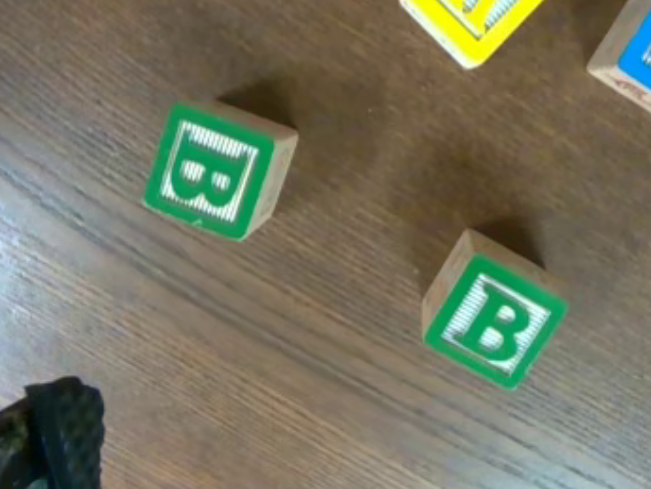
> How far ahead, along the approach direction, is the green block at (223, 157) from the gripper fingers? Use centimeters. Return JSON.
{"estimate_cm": 8.0}
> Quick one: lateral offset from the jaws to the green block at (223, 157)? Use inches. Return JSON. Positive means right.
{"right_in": -1.9}
